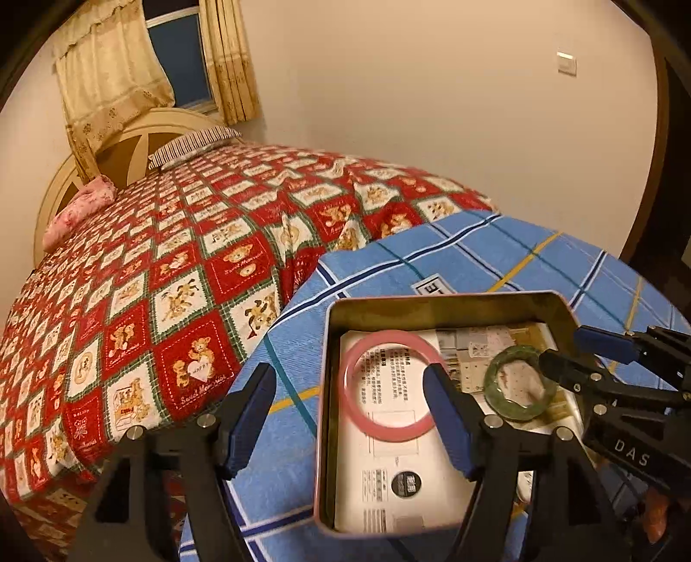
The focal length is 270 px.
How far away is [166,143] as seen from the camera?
4.191ft

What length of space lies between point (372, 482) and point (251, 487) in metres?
0.078

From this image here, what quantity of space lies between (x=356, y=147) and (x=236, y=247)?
1.682 meters

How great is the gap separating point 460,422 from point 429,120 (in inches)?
59.55

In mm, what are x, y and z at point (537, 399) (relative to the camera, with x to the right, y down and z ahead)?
(146, 78, 155)

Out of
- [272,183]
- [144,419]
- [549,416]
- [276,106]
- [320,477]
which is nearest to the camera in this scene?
[320,477]

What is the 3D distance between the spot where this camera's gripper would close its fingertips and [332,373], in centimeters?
5.3

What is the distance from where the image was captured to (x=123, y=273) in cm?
35.7

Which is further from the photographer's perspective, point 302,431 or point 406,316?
point 406,316

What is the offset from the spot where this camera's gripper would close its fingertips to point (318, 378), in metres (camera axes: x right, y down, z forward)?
(-0.021, 0.024, 0.058)

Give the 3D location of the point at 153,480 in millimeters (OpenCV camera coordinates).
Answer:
(-60, 56, 51)

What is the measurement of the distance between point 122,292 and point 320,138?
208.1cm

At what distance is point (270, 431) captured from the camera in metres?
0.161

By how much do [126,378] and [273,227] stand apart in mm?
277

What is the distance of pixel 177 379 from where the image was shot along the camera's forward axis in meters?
0.215

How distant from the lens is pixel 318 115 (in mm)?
1757

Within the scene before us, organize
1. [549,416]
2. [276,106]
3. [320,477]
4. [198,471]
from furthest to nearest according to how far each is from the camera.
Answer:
1. [276,106]
2. [549,416]
3. [320,477]
4. [198,471]

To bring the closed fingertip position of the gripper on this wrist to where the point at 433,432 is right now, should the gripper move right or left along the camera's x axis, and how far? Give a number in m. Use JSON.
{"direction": "right", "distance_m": 0.057}

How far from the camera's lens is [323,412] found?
13.0 cm

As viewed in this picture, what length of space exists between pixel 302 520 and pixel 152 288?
0.339 m

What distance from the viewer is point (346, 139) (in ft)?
5.610

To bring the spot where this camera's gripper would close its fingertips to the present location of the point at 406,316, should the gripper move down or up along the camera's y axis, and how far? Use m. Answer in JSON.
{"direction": "up", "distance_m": 0.021}

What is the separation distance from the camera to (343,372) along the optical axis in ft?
0.607

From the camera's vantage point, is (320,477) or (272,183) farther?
(272,183)

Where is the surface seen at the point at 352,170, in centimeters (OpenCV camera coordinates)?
(1.0, -28.2, 54.2)

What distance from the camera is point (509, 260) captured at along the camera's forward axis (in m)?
0.262

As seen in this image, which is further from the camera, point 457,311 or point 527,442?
point 457,311
